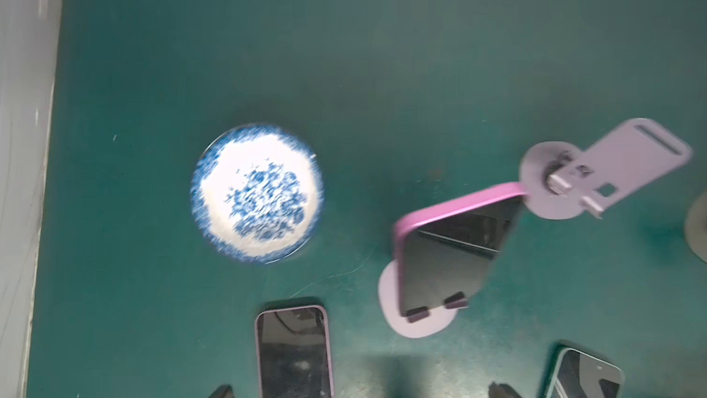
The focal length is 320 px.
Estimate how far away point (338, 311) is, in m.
0.33
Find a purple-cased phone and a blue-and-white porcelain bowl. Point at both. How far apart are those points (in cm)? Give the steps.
Purple-cased phone: at (297, 396), depth ≈ 31.7 cm
Blue-and-white porcelain bowl: at (256, 193), depth ≈ 32.6 cm
Offset across the image ≈ 19.7 cm
Depth offset = 32.6 - 31.7 = 0.9 cm
Distance = sqrt(offset across the image^2 + depth offset^2) = sqrt(19.7^2 + 0.9^2) = 19.7 cm
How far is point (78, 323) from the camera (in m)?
0.32
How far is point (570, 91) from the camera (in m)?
0.36
